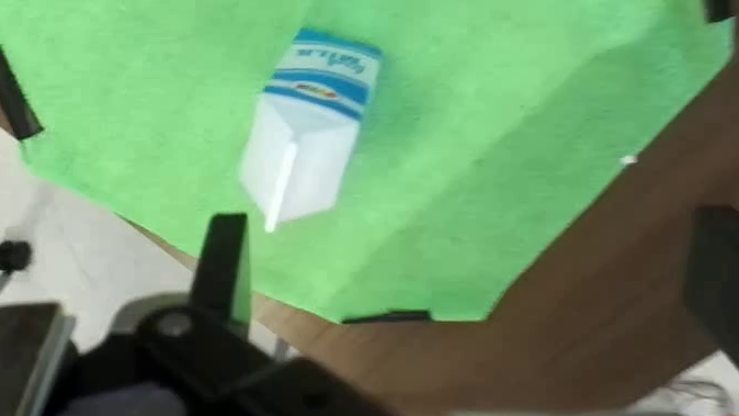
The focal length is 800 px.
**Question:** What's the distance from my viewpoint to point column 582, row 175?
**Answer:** Roughly 36.2 centimetres.

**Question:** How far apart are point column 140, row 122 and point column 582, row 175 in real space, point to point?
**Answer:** approx 21.0 centimetres

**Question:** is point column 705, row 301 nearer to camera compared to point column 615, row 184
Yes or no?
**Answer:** Yes

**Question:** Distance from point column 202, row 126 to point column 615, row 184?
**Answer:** Estimated: 19.5 centimetres.

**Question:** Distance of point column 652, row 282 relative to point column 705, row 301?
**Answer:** About 24.7 centimetres apart.

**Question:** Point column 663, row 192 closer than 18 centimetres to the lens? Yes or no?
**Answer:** No

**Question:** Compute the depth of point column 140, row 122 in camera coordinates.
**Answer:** I'd say 38.9 centimetres.

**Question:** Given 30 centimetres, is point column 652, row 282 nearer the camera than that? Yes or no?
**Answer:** No

